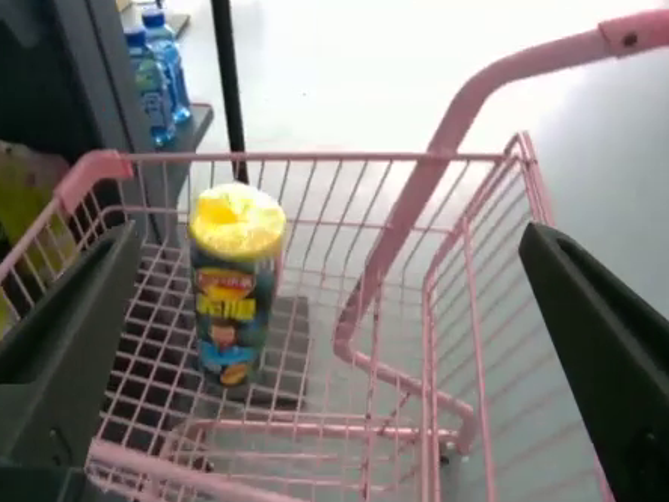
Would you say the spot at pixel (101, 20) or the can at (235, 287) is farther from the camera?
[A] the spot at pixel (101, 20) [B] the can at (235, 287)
A
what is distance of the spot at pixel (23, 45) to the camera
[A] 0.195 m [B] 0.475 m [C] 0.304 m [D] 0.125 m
B
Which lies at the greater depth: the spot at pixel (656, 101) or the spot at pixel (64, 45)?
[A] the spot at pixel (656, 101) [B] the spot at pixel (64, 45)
A
